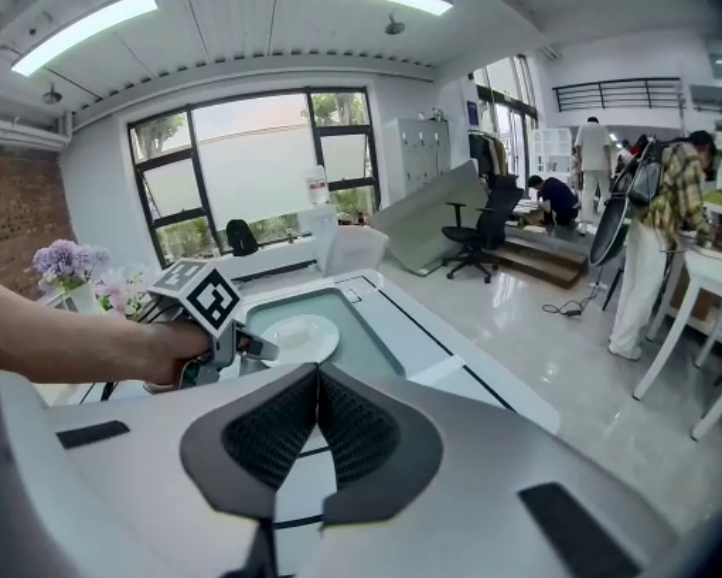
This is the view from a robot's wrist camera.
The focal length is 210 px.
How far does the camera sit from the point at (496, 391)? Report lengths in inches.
10.8 in.
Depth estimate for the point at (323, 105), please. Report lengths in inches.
96.2 in.
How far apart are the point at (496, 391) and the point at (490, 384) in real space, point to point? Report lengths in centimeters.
1.4 cm.
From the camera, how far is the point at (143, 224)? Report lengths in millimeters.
1934 mm.
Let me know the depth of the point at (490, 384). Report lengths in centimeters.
28.8 cm.
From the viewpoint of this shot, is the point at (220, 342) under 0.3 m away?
Yes.
